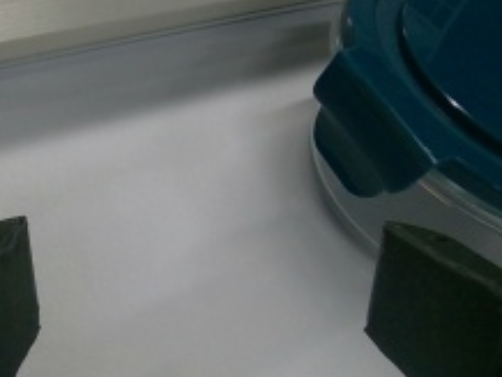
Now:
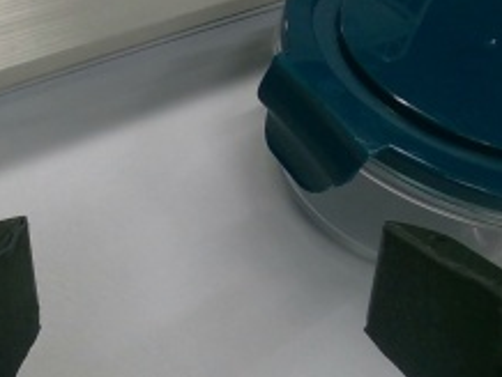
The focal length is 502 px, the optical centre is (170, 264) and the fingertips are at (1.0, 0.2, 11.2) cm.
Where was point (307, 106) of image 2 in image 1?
[370, 108]
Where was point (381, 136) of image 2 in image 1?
[445, 147]
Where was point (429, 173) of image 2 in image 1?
[484, 186]
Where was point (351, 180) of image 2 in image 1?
[408, 188]
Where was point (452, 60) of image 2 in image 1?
out of view
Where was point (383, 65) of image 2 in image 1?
[444, 75]
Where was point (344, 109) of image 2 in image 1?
[409, 114]
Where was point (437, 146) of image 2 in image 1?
[495, 161]
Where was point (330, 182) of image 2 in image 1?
[383, 188]
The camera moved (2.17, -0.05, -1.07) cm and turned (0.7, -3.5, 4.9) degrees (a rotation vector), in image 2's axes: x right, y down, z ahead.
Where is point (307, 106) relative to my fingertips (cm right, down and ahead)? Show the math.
In image 1: (370, 108)
Lens distortion: small
Corrected for the turn = (370, 108) rotated by (-0.7, 3.5, -4.9) degrees = (391, 93)
Parallax in x = 391 - 307 = 84 px
Pixels from centre = 391 - 170 = 221 px
Depth = (focal length × move right - pixels from centre × move ahead) / parallax = (502 × 2.17 - 221 × (-1.07)) / 84 = (1089.34 - (-236.47)) / 84 = 1325.81 / 84 = 15.8 cm
Right of the camera = (x - centre x) × depth / focal length = (307 - 170) × 15.8 / 502 = 4.3 cm
Down from the camera = (y - centre y) × depth / focal length = (106 - 264) × 15.8 / 502 = -5.0 cm
Offset = (right, down, depth) - fingertips = (4.3, -5.0, 15.8) - (1.0, 0.2, 11.2) = (3.3, -5.2, 4.6) cm
Between the fingers? no
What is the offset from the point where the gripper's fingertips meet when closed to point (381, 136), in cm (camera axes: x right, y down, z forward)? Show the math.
In image 1: (445, 147)
Lens distortion: small
Corrected for the turn = (445, 147) rotated by (-0.7, 3.5, -4.9) degrees = (474, 124)
Parallax in x = 474 - 381 = 93 px
Pixels from centre = 474 - 170 = 304 px
Depth = (focal length × move right - pixels from centre × move ahead) / parallax = (502 × 2.17 - 304 × (-1.07)) / 93 = (1089.34 - (-325.28)) / 93 = 1414.62 / 93 = 15.2 cm
Right of the camera = (x - centre x) × depth / focal length = (381 - 170) × 15.2 / 502 = 6.4 cm
Down from the camera = (y - centre y) × depth / focal length = (136 - 264) × 15.2 / 502 = -3.9 cm
Offset = (right, down, depth) - fingertips = (6.4, -3.9, 15.2) - (1.0, 0.2, 11.2) = (5.4, -4.1, 4.0) cm
Between the fingers? no
